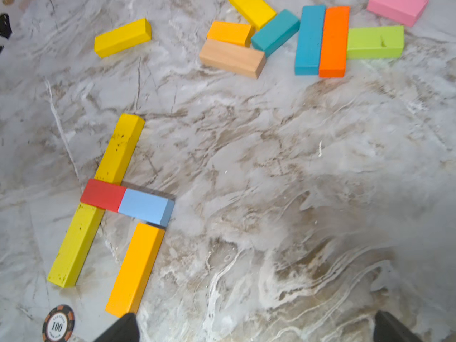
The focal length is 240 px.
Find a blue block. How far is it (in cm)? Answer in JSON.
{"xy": [280, 28], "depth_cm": 30.9}
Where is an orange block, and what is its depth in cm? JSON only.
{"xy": [335, 34], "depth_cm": 28.9}
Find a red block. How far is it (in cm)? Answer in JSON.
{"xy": [103, 194], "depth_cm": 29.3}
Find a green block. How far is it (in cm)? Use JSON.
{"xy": [378, 42], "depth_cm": 27.4}
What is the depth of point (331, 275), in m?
0.23
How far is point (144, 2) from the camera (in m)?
0.41
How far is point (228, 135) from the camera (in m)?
0.30
